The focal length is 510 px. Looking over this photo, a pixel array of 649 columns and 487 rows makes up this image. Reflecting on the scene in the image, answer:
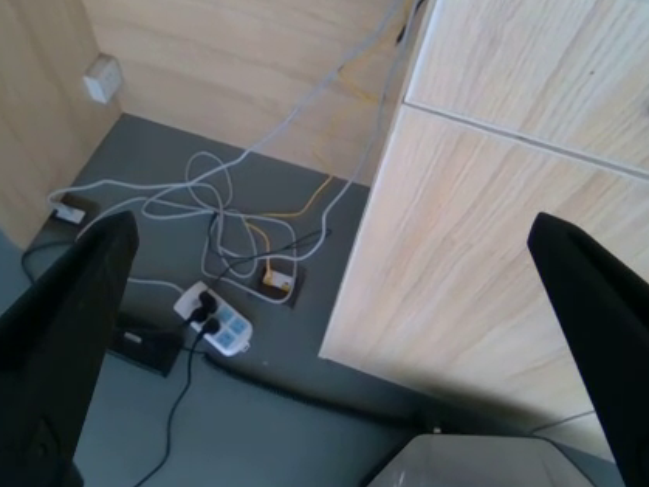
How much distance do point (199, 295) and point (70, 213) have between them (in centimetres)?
35.1

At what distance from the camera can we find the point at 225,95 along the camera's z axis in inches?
42.51

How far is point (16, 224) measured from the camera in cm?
100.5

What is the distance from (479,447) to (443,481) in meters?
0.102

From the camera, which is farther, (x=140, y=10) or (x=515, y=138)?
(x=140, y=10)

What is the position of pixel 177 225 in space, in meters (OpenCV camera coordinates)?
(-0.318, -0.039, 1.105)

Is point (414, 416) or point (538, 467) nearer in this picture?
point (538, 467)

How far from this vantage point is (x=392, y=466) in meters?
0.794

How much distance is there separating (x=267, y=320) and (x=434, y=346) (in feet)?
1.258

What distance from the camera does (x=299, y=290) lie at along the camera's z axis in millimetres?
1074

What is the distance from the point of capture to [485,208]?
483 millimetres

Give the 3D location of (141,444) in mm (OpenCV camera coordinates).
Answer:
(-328, 361, 909)

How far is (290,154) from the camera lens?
3.841 ft

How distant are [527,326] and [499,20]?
16.48 inches

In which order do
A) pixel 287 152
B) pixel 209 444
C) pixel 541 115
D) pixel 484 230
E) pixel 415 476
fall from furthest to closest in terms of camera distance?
pixel 287 152 → pixel 209 444 → pixel 415 476 → pixel 484 230 → pixel 541 115

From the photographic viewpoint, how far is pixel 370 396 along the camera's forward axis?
99.2cm

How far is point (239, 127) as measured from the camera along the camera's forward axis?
3.777 feet
